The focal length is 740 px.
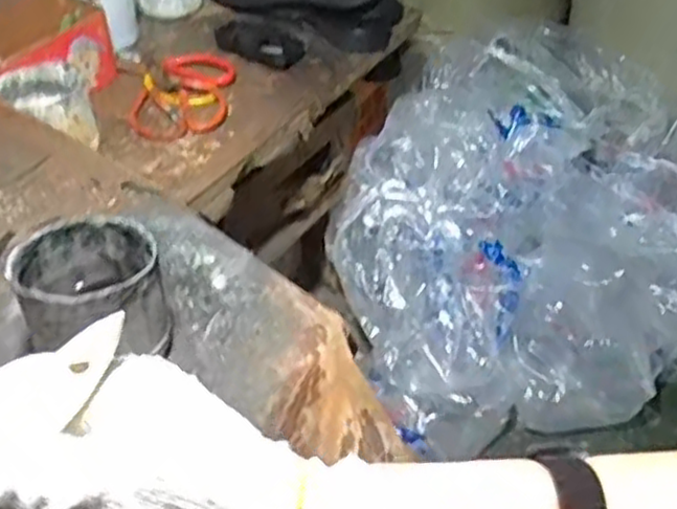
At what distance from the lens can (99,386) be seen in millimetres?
288

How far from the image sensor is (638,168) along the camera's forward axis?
1244 mm

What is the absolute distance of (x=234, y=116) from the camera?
87.4 cm

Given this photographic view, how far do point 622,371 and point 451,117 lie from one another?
46.4cm

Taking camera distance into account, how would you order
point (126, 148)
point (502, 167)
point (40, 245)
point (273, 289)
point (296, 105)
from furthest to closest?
point (502, 167) → point (296, 105) → point (126, 148) → point (273, 289) → point (40, 245)

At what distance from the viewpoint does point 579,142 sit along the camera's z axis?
3.834ft

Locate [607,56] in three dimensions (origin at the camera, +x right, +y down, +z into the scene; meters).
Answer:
(0.480, -0.354, 1.289)

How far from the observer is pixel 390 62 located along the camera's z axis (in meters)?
1.285

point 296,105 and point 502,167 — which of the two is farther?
point 502,167

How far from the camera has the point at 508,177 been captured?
108.6 cm

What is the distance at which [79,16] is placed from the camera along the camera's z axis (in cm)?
84.0

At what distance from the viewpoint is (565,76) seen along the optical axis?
1269 mm

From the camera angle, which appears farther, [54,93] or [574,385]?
[574,385]

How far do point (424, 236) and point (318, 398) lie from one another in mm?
595

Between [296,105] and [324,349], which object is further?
[296,105]

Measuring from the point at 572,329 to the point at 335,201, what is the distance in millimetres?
416

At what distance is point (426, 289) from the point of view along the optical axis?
3.705ft

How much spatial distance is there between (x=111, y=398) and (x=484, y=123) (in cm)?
93.6

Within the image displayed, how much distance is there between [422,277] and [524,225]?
0.224 metres

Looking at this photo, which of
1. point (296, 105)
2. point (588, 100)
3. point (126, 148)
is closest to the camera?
point (126, 148)

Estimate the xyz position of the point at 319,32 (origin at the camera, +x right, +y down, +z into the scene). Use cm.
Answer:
(-2.7, -31.6, 105.4)

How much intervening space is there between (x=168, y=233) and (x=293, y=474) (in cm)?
39.1

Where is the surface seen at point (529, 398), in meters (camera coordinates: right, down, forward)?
(0.291, 0.218, 1.117)
